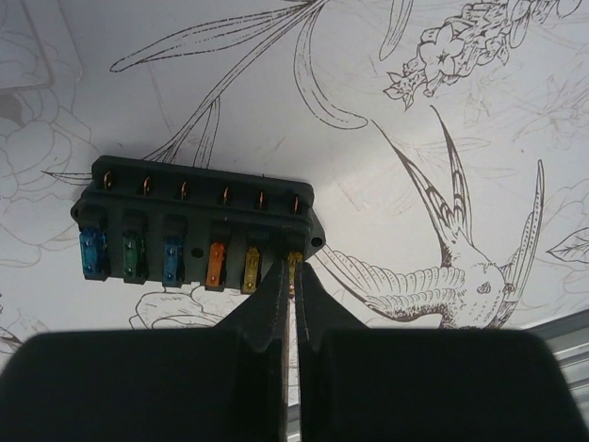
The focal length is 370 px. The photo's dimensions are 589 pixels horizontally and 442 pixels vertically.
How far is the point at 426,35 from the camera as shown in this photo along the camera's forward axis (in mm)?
142

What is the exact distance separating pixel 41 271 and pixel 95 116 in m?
0.089

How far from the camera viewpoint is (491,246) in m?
0.194

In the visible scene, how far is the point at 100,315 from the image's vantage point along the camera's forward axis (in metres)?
0.201

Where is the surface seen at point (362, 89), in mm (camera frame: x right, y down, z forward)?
(28, -54, 151)

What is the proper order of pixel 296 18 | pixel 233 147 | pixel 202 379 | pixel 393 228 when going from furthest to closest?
pixel 393 228, pixel 233 147, pixel 296 18, pixel 202 379

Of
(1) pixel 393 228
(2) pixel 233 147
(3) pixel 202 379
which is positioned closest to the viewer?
(3) pixel 202 379

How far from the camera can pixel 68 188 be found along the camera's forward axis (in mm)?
164

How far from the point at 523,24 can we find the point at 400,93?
5.3cm

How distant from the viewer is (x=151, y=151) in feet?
0.519

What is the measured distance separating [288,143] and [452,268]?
4.48 inches

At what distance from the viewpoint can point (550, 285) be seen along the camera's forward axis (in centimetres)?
21.1

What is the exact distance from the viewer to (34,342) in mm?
34

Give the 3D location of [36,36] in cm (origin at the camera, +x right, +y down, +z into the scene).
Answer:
(-9.4, -6.7, 13.5)

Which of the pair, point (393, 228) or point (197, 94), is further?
point (393, 228)

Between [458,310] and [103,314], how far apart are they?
0.663 ft

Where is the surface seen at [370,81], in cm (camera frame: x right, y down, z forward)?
(3.1, -5.7, 15.0)

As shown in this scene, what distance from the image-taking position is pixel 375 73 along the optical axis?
0.148 m

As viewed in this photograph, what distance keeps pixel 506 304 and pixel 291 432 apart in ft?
0.566

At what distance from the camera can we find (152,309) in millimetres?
201

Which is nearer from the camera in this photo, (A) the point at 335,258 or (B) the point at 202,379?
(B) the point at 202,379

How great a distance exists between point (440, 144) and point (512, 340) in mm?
146

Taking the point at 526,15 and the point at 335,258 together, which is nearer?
the point at 526,15
